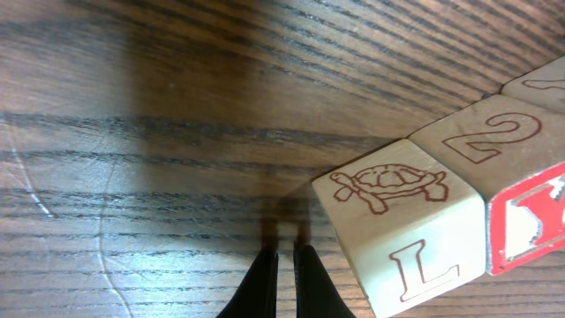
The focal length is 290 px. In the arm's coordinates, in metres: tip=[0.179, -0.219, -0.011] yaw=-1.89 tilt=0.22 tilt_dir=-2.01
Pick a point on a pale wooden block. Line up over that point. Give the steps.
Pale wooden block: pixel (538, 88)
Spot straight below the gripper: (279, 256)
Error right in the image: about 0.071 m
Error up in the image: about 0.056 m
Image right, in the arm's axes = (cos(yaw), sin(yaw)) = (cos(-1.89), sin(-1.89)) = (-0.314, -0.949)
Image up, in the arm's axes = (-sin(yaw), cos(yaw)) = (0.949, -0.314)
Move = error right * image right + error up * image up = 0.071 * (-0.314, -0.949) + 0.056 * (0.949, -0.314) = (0.031, -0.085) m
New position = tip + move = (0.179, -0.219) + (0.031, -0.085) = (0.210, -0.304) m
Length of the move = sqrt(0.031^2 + (-0.085)^2) = 0.090 m
Already lined up (within 0.02 m)? 0.090 >= 0.02, so no
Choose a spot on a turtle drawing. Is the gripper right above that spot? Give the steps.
Turtle drawing: pixel (383, 182)
Spot straight below the gripper: (279, 256)
Error right in the image: about 0.027 m
Error up in the image: about 0.032 m
Image right, in the arm's axes = (cos(yaw), sin(yaw)) = (cos(-1.89), sin(-1.89)) = (-0.314, -0.949)
Image up, in the arm's axes = (-sin(yaw), cos(yaw)) = (0.949, -0.314)
Move = error right * image right + error up * image up = 0.027 * (-0.314, -0.949) + 0.032 * (0.949, -0.314) = (0.022, -0.036) m
New position = tip + move = (0.179, -0.219) + (0.022, -0.036) = (0.201, -0.255) m
Length of the move = sqrt(0.022^2 + (-0.036)^2) = 0.042 m
Lined up (within 0.02 m)? 0.042 >= 0.02, so no
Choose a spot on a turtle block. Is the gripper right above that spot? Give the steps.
Turtle block: pixel (404, 210)
Spot straight below the gripper: (279, 256)
Error right in the image: about 0.028 m
Error up in the image: about 0.030 m
Image right, in the arm's axes = (cos(yaw), sin(yaw)) = (cos(-1.89), sin(-1.89)) = (-0.314, -0.949)
Image up, in the arm's axes = (-sin(yaw), cos(yaw)) = (0.949, -0.314)
Move = error right * image right + error up * image up = 0.028 * (-0.314, -0.949) + 0.030 * (0.949, -0.314) = (0.020, -0.036) m
New position = tip + move = (0.179, -0.219) + (0.020, -0.036) = (0.199, -0.255) m
Length of the move = sqrt(0.020^2 + (-0.036)^2) = 0.041 m
Lined up (within 0.02 m)? 0.041 >= 0.02, so no
